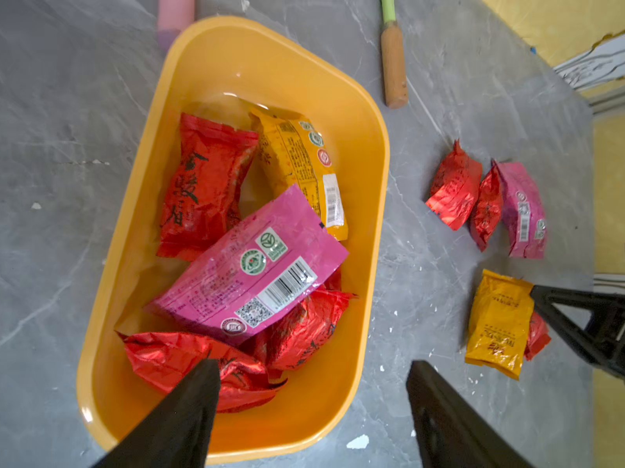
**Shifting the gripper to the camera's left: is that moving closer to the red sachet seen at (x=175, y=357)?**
yes

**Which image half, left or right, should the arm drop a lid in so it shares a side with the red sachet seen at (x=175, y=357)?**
left

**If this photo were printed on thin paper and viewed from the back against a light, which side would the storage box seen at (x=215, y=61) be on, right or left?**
right

